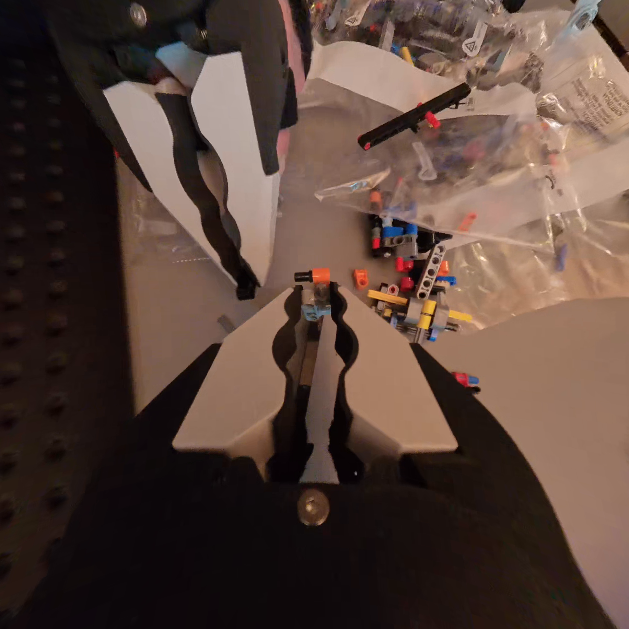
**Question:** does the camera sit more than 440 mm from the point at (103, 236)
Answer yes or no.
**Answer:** no

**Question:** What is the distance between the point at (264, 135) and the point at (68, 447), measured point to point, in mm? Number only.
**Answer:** 176

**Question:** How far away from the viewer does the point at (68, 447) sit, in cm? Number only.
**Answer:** 14.0

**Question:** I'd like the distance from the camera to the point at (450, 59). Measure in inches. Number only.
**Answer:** 8.9

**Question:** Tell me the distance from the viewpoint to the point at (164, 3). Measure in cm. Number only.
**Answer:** 9.3

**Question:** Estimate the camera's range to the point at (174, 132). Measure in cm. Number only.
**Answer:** 11.9

